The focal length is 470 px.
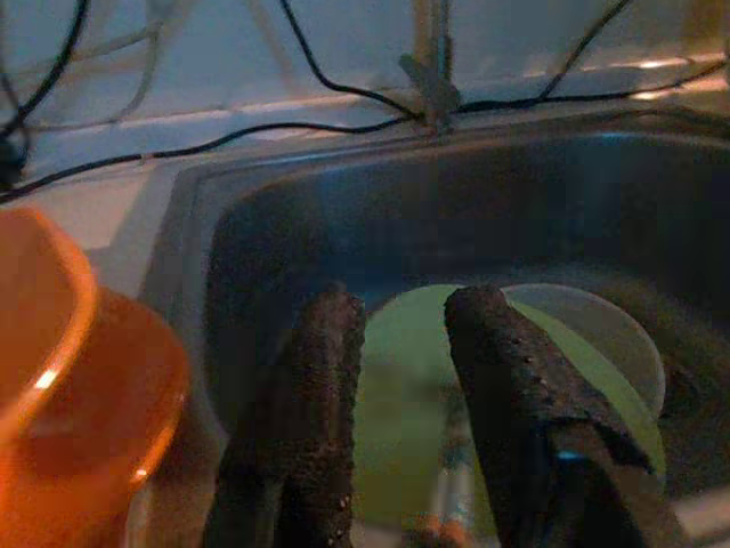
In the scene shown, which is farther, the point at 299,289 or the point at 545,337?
the point at 299,289

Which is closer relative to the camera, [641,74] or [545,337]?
[545,337]

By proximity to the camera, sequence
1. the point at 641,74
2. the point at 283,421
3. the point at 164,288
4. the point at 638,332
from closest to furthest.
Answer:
the point at 283,421 < the point at 164,288 < the point at 638,332 < the point at 641,74

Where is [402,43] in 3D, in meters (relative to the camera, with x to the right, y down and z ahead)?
(0.036, -0.244, 0.492)

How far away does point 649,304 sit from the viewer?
0.494 meters

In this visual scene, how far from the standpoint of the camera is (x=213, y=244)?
12.52 inches

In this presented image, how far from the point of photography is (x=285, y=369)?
75 mm

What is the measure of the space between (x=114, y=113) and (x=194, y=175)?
119mm

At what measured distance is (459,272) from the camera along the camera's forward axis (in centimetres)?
52.2

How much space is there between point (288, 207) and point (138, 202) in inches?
4.86

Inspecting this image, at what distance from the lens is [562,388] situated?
6.5 cm

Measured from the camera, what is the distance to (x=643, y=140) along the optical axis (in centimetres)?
46.8

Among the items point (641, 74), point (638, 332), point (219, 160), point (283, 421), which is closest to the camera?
point (283, 421)

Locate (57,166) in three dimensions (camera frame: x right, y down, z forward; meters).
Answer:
(-0.301, -0.106, 0.451)

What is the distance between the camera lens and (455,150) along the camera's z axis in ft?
1.512

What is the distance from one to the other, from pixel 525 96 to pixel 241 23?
323 millimetres

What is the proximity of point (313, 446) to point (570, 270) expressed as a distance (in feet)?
1.735

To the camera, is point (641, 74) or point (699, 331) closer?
point (699, 331)

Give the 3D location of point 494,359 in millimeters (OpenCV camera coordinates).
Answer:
(20, 13, 74)

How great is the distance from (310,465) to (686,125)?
0.551 meters

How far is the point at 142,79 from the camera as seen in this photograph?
445mm

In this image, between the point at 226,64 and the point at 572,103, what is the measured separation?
390 millimetres

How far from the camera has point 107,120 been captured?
45.6 centimetres
